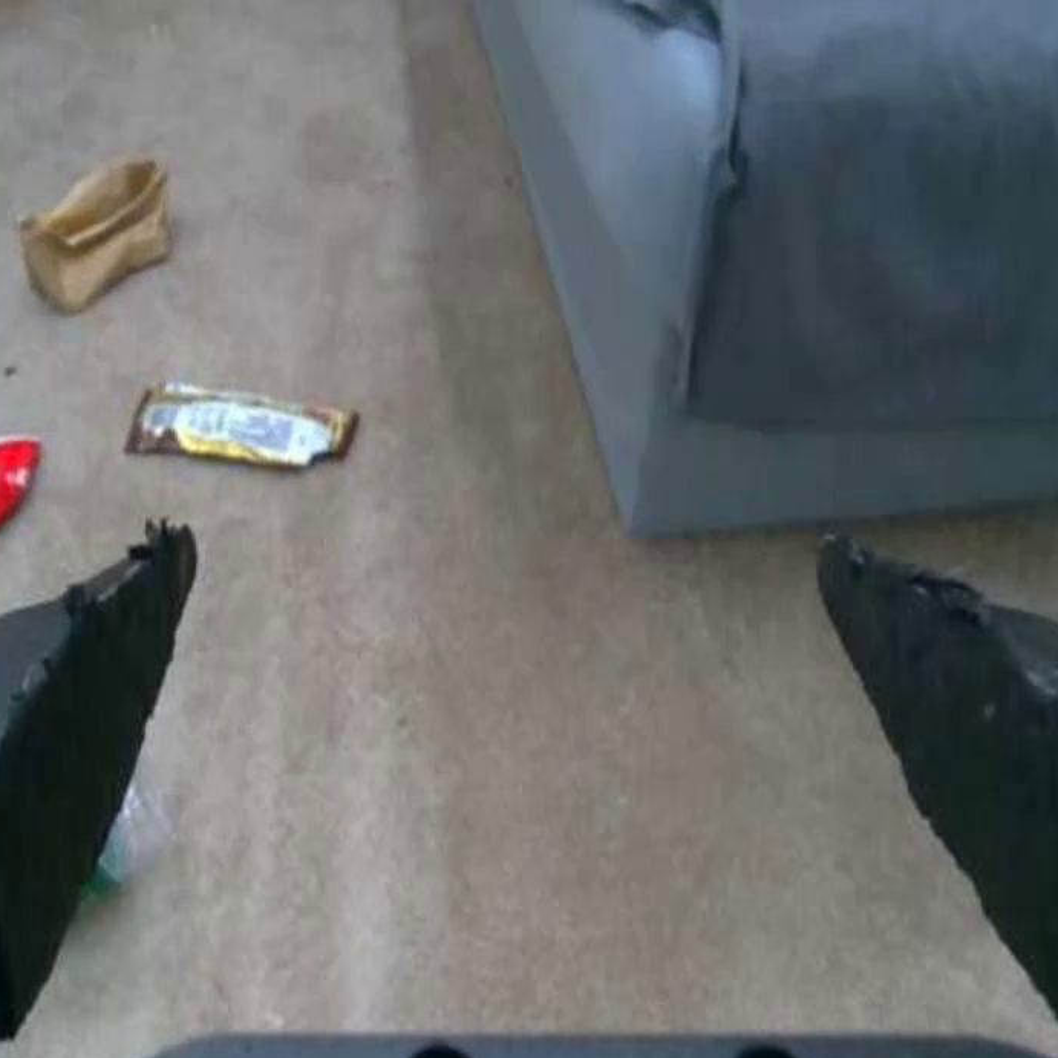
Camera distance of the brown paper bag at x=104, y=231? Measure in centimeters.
82.1
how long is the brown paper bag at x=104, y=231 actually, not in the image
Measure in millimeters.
168
